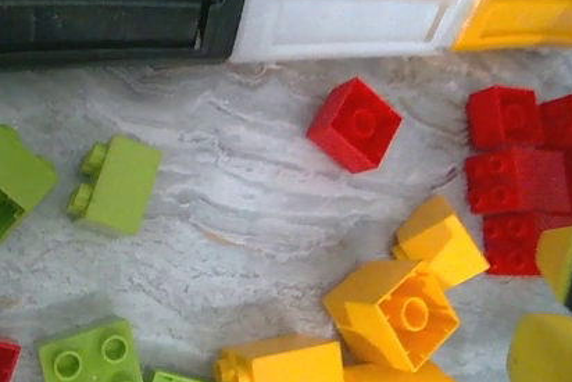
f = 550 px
Input: Would the fingers be to the left of the black bin at (56, 28) in this picture? Reply YES or NO.
Output: NO.
Input: Down or up — which way should the gripper shift in the frame to retreat from the black bin at (56, 28)?
Output: Down.
